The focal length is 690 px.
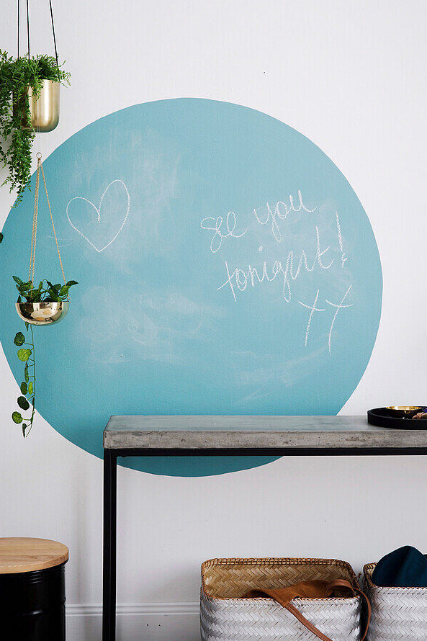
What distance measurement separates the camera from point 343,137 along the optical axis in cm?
257

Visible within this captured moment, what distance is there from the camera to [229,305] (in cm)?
257

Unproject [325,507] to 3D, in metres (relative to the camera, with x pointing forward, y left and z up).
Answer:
(2.61, -0.42, -0.70)

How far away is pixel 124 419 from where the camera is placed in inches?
96.0

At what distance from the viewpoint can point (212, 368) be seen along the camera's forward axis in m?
2.57

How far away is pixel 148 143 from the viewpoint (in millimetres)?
2550

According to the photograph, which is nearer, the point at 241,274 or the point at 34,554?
the point at 34,554

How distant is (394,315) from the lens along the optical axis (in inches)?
102

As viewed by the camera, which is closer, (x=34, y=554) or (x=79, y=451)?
(x=34, y=554)

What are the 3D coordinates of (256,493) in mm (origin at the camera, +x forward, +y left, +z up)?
(2599, -162, -649)

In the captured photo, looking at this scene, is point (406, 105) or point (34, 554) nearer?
point (34, 554)

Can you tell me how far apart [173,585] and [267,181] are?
1.54m

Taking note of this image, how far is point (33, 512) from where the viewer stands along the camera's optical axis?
8.45 feet

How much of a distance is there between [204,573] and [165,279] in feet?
3.47

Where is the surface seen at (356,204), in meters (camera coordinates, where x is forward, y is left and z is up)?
(2.58, -0.54, 0.43)

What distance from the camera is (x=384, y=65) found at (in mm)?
2566

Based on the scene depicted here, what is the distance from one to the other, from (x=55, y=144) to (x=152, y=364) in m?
0.88

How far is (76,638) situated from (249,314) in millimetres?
1341

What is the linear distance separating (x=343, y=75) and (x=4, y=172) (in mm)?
1304

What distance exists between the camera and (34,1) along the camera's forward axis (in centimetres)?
251

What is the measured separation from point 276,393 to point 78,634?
1.14m
